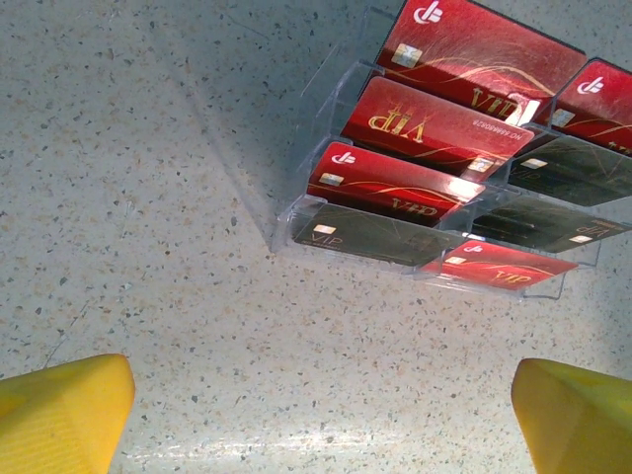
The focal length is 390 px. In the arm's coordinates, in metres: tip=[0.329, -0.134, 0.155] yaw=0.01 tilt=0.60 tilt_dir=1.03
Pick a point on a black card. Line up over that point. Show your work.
Black card: pixel (341, 229)
Where the gripper would land: (242, 301)
Error right in the picture ~ 0.050 m
Error up in the picture ~ 0.042 m
Picture right, in the arm's axes = (cos(yaw), sin(yaw)) = (cos(0.01), sin(0.01)) = (1.000, 0.010)
Picture up, in the arm's axes = (-sin(yaw), cos(yaw)) = (-0.010, 1.000)
Move = error right * picture right + error up * picture up = 0.050 * (1.000, 0.010) + 0.042 * (-0.010, 1.000) = (0.050, 0.043) m
New position = tip + move = (0.329, -0.134) + (0.050, 0.043) = (0.379, -0.091) m
Distance to move = sqrt(0.050**2 + 0.043**2) = 0.066 m
Lined up to begin with (within 0.02 m)? 0.066 >= 0.02, so no
